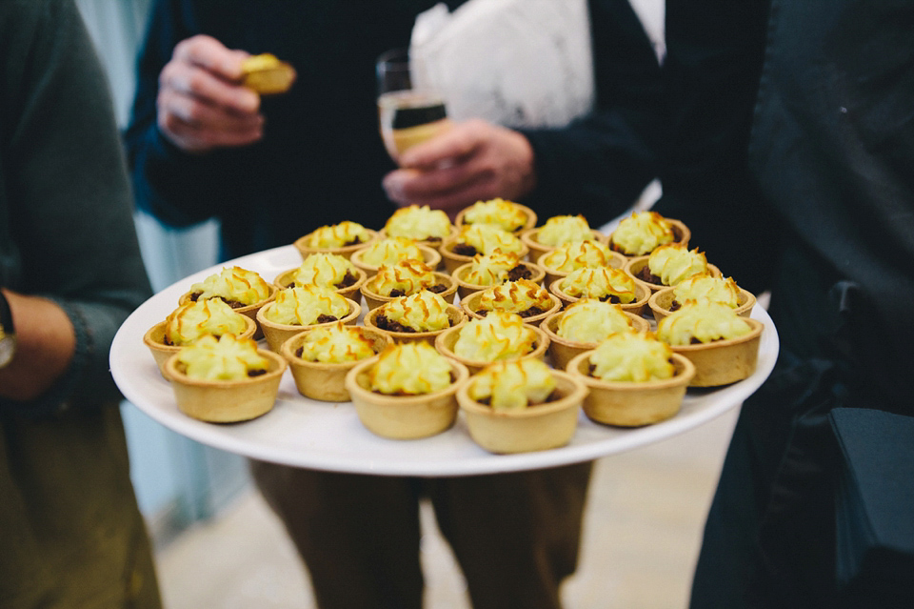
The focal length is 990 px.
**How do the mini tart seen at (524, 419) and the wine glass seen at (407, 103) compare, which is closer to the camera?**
The mini tart

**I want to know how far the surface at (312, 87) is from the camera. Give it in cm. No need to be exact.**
73 cm

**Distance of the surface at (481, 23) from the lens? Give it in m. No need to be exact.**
0.71 m

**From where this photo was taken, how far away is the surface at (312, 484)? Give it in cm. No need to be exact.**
68 cm

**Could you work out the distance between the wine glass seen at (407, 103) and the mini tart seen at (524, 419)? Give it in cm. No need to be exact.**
31 cm

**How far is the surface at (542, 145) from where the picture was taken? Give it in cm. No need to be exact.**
73 cm

